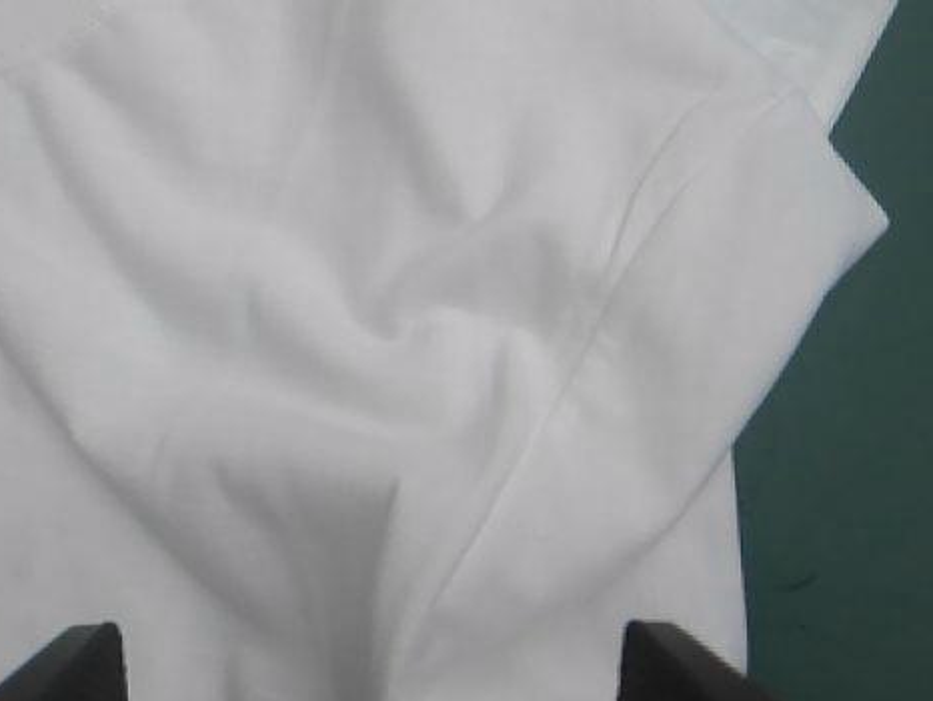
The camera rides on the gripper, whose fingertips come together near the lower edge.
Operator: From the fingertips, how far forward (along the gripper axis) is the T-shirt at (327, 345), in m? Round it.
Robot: 0.15 metres
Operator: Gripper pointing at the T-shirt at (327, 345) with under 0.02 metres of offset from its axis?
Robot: Yes
